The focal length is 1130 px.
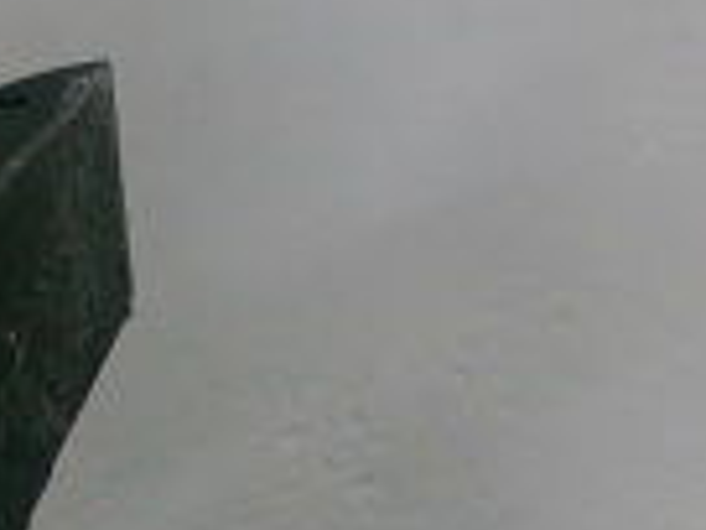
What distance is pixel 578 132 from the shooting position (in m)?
0.19

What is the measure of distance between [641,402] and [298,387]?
5.3cm

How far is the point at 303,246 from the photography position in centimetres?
18.1

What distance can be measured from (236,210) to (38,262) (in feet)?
0.30

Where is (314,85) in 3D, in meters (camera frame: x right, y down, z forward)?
(-0.006, -0.031, 0.194)

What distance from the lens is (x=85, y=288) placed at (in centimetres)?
10.2

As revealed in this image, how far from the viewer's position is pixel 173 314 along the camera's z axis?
175 millimetres

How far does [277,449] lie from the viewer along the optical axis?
167 millimetres

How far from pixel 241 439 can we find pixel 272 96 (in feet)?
0.20

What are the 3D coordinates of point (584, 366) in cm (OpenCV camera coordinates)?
(3.6, 1.6, 17.6)

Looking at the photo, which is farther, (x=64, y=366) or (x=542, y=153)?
(x=542, y=153)

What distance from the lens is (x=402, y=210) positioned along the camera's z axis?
0.608ft

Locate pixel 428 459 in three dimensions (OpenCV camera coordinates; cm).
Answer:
(1.1, 2.8, 16.8)

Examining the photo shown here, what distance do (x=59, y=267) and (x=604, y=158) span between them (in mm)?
120

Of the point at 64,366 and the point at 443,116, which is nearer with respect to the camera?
the point at 64,366

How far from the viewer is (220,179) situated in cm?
18.5

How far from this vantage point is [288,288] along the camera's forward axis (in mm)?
178

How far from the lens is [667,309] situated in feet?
0.60

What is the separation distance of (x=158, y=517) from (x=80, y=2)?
0.298ft

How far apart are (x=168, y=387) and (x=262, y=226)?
0.03 metres
